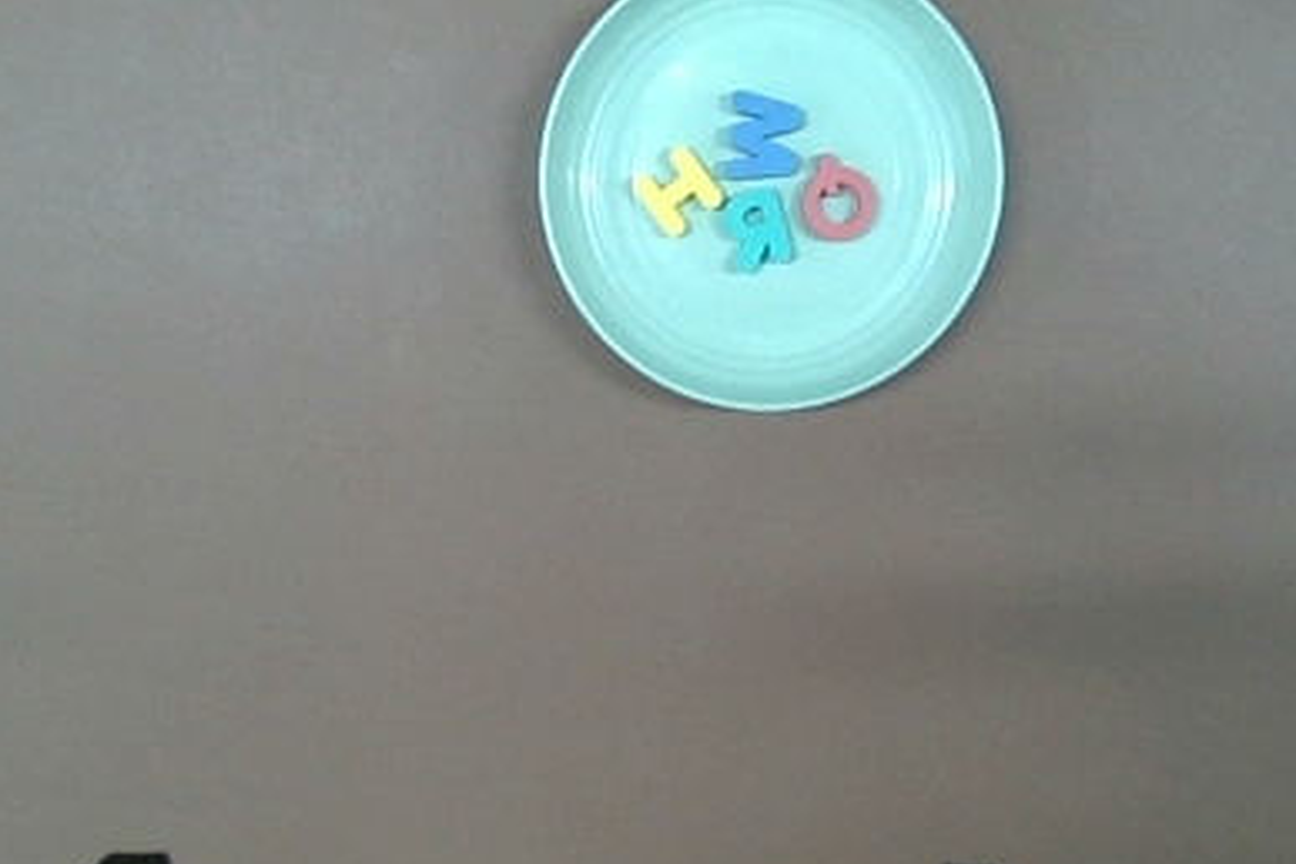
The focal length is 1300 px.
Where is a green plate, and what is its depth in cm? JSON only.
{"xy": [771, 346], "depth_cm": 58.8}
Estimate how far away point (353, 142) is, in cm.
58.8
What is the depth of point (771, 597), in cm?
61.0
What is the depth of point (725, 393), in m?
0.577
